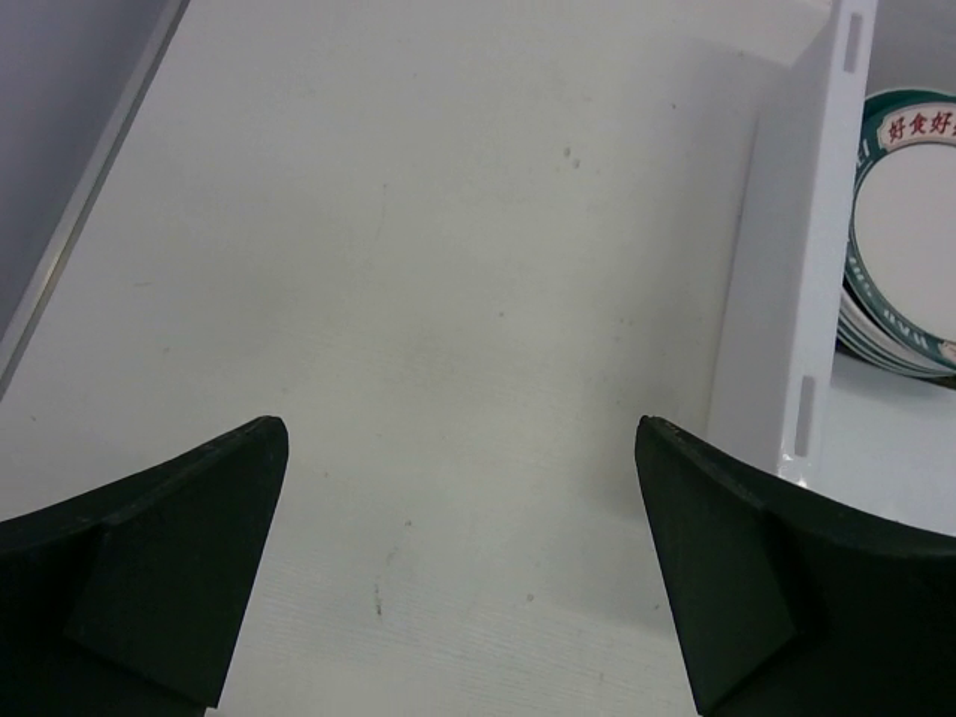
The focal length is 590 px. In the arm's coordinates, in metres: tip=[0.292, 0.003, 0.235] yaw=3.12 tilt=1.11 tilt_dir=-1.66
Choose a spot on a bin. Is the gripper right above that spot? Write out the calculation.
Bin: pixel (777, 269)
Where the gripper would land: (424, 470)
Offset right in the picture ≈ 0.181 m
Offset up in the picture ≈ 0.101 m
Picture right, in the arm's axes = (cos(yaw), sin(yaw)) = (cos(3.12), sin(3.12)) = (-1.000, 0.022)
Picture up, in the arm's axes = (-sin(yaw), cos(yaw)) = (-0.022, -1.000)
Move = offset right * picture right + offset up * picture up = 0.181 * (-1.000, 0.022) + 0.101 * (-0.022, -1.000) = (-0.183, -0.097) m
Target = tip + move = (0.292, 0.003) + (-0.183, -0.097) = (0.109, -0.094) m
Length of the move = sqrt((-0.183)^2 + (-0.097)^2) = 0.207 m
Lined up (within 0.02 m)? 0.207 >= 0.02, so no
